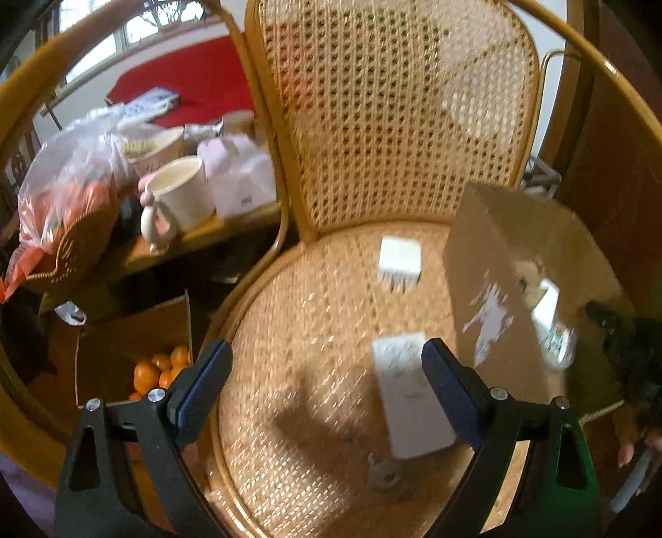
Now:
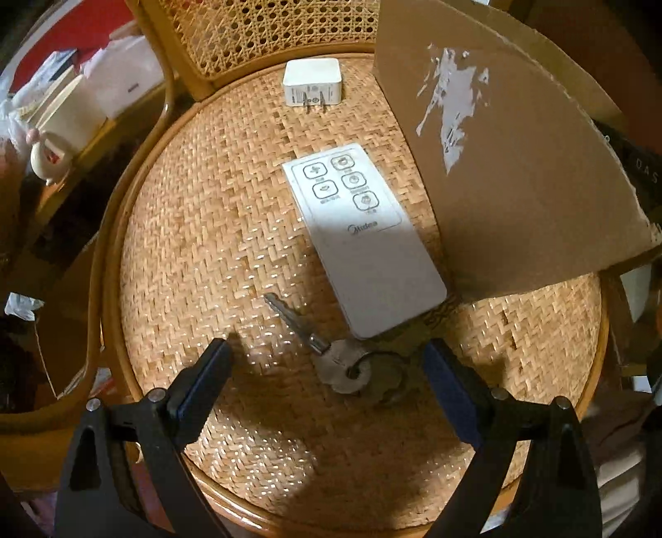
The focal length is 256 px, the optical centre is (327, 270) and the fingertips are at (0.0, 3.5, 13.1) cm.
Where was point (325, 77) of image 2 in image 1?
[409, 265]
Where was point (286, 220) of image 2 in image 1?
[367, 379]
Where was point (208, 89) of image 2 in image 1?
[314, 236]
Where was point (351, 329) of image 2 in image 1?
[393, 453]
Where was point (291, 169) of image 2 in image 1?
[377, 346]
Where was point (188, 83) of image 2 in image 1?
[300, 224]
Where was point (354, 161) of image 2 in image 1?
[418, 348]
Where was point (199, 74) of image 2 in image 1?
[310, 223]
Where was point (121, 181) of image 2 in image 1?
[234, 293]
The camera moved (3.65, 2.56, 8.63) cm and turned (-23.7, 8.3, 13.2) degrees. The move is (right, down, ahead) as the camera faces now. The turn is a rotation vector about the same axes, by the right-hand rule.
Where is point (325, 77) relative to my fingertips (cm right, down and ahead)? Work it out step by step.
Match in image 1: (409, 265)
Lens distortion: too large to triangulate
Estimated depth ~ 15.9 cm
Right of the camera ~ -0.2 cm
Down from the camera ~ -15.3 cm
From the fingertips = (right, down, depth) - fingertips = (-0.2, -15.3, 15.9) - (0.0, 3.5, 13.1) = (-0.2, -18.8, 2.8) cm
Would the fingertips close on that exact spot? no
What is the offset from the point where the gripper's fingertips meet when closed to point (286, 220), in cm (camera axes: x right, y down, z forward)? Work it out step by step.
Match in image 1: (367, 379)
Lens distortion: too large to triangulate
Estimated depth ~ 14.6 cm
Right of the camera = (x - centre x) * depth / focal length = (286 - 327) * 14.6 / 256 = -2.3 cm
Down from the camera = (y - centre y) * depth / focal length = (220 - 270) * 14.6 / 256 = -2.9 cm
From the fingertips = (right, down, depth) - fingertips = (-2.3, -2.9, 14.6) - (0.0, 3.5, 13.1) = (-2.3, -6.4, 1.5) cm
Would the fingertips close on that exact spot? no
